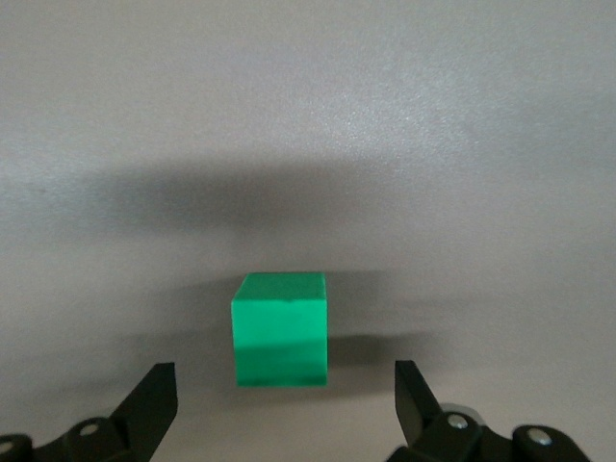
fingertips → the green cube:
0.035 m
